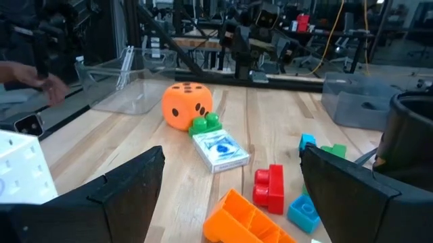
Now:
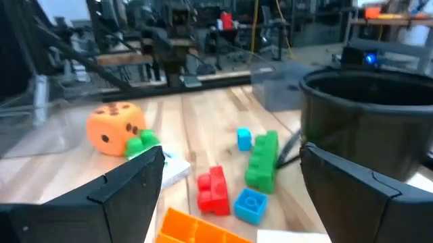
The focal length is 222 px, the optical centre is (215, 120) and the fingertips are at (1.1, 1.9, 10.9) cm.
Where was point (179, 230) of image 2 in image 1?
[238, 212]
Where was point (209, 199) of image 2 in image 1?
[265, 193]
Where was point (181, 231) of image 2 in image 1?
[240, 214]
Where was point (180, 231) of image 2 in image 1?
[239, 213]
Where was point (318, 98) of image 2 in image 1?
[416, 122]
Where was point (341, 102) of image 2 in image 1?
out of view
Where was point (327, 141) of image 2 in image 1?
[412, 170]
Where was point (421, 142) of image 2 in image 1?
out of view
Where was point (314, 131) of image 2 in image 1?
[398, 156]
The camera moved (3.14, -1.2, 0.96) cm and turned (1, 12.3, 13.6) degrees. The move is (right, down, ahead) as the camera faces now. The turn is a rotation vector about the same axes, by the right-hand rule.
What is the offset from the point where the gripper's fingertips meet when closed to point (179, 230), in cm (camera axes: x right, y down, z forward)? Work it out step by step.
Match in image 1: (238, 212)
Lens distortion: small
With the camera's turn undone = (238, 212) rotated by (-1, -12.3, -13.6) degrees = (212, 213)
Parallax in x = 212 − 179 = 33 px
Pixels from centre = 212 − 215 = -3 px
Depth = (focal length × move right − pixels from centre × move ahead) ÷ parallax = (222 × 3.14 − (-3) × 0.96) ÷ 33 = (697.08 − (-2.88)) ÷ 33 = 699.96 ÷ 33 = 21.2 cm
Right of the camera = (x − centre x) × depth ÷ focal length = (179 − 215) × 21.2 ÷ 222 = -3.4 cm
Down from the camera = (y − centre y) × depth ÷ focal length = (230 − 120) × 21.2 ÷ 222 = 10.5 cm
Offset = (right, down, depth) − fingertips = (-3.4, 10.5, 21.2) − (1.1, 1.9, 10.9) = (-4.5, 8.6, 10.3) cm
Would the fingertips close on that exact spot? no
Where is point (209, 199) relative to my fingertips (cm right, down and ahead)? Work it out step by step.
Match in image 1: (265, 193)
Lens distortion: small
With the camera's turn undone = (265, 193) rotated by (-1, -12.3, -13.6) degrees = (233, 187)
Parallax in x = 233 − 209 = 24 px
Pixels from centre = 233 − 215 = 18 px
Depth = (focal length × move right − pixels from centre × move ahead) ÷ parallax = (222 × 3.14 − 18 × 0.96) ÷ 24 = (697.08 − 17.28) ÷ 24 = 679.8 ÷ 24 = 28.3 cm
Right of the camera = (x − centre x) × depth ÷ focal length = (209 − 215) × 28.3 ÷ 222 = -0.8 cm
Down from the camera = (y − centre y) × depth ÷ focal length = (199 − 120) × 28.3 ÷ 222 = 10.1 cm
Offset = (right, down, depth) − fingertips = (-0.8, 10.1, 28.3) − (1.1, 1.9, 10.9) = (-1.9, 8.2, 17.4) cm
Would the fingertips close on that exact spot? no
